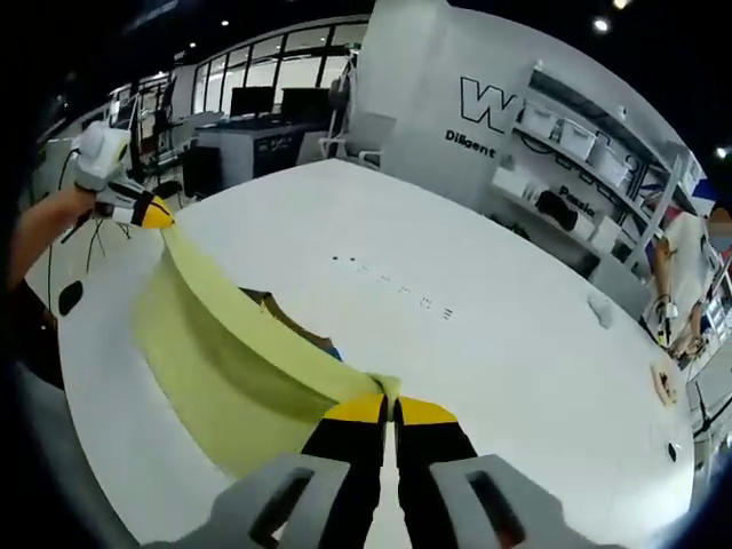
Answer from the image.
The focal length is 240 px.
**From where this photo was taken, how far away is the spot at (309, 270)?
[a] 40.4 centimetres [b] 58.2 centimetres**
a

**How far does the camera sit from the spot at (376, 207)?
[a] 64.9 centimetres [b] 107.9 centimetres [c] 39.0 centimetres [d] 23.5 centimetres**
a

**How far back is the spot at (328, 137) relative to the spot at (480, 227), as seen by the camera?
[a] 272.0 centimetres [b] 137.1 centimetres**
b

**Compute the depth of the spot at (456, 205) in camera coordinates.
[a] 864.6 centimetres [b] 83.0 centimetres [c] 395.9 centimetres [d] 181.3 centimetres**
b

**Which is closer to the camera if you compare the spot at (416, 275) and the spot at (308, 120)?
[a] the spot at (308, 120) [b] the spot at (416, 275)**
b

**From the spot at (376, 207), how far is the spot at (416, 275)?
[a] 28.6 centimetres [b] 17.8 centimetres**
a

